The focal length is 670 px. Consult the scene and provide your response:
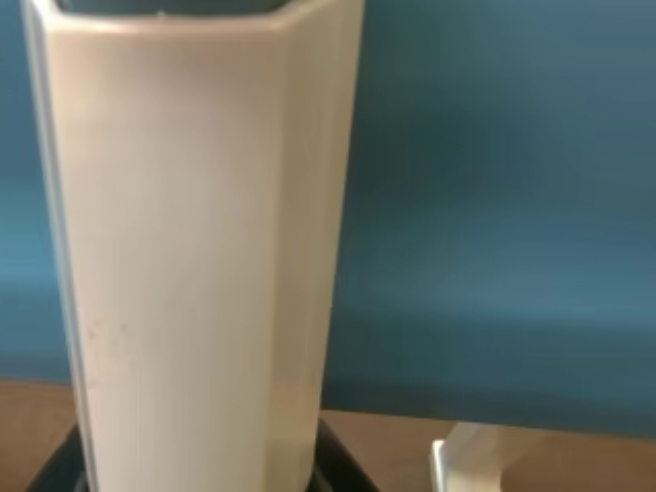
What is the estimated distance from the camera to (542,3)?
68 millimetres

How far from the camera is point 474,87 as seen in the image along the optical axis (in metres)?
0.072

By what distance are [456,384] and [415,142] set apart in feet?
0.113

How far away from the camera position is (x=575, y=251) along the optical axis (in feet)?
0.278

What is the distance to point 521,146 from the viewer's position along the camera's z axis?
7.6 cm

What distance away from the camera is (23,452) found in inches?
12.16

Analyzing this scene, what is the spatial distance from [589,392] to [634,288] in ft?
0.050

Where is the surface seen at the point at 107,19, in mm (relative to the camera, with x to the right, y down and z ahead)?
(-14, -15, 42)

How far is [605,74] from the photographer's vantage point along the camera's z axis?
0.235 feet

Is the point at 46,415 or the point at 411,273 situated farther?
the point at 46,415

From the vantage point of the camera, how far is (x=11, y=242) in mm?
85

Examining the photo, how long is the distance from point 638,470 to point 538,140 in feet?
0.983

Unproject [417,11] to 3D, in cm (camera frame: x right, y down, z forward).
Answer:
(0.8, -2.3, 6.8)

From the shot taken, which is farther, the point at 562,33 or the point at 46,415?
the point at 46,415

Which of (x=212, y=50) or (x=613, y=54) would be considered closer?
(x=212, y=50)

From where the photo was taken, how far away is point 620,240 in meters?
0.084

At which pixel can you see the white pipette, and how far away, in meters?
(183, 259), 0.050 meters

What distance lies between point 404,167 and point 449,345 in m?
0.026
